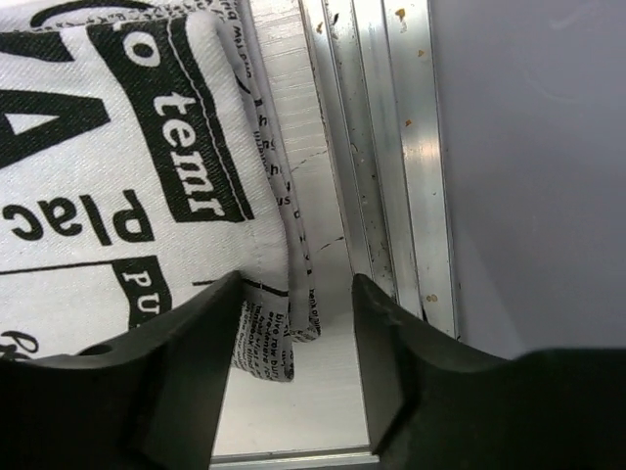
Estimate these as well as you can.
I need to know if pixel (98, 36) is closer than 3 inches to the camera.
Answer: no
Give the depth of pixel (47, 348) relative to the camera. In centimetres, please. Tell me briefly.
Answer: Relative to the camera, pixel (47, 348) sits at a depth of 15.9 centimetres.
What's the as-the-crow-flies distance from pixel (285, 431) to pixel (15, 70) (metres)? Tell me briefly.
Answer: Measured in 3D, the distance from pixel (285, 431) to pixel (15, 70) is 0.186 metres.
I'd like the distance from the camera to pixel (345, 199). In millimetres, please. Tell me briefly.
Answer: The distance between the lens and pixel (345, 199) is 156 millimetres.
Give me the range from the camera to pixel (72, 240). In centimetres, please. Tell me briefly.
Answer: Relative to the camera, pixel (72, 240) sits at a depth of 13.7 centimetres.
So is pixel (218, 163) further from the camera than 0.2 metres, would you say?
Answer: no
